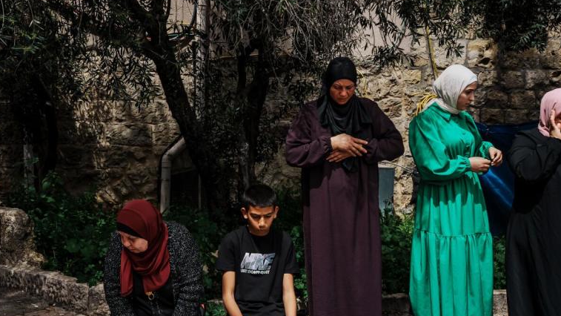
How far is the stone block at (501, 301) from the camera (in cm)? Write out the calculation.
Endpoints: (499, 289), (500, 312)
Real size ≈ 18.2 cm
Apparent size = sqrt((500 - 499)^2 + (312 - 289)^2) = 23 px
Focal length ≈ 680 px
Distance from the camera = focal length * real size / apparent size = 680 * 18.2 / 23 = 538.1 cm
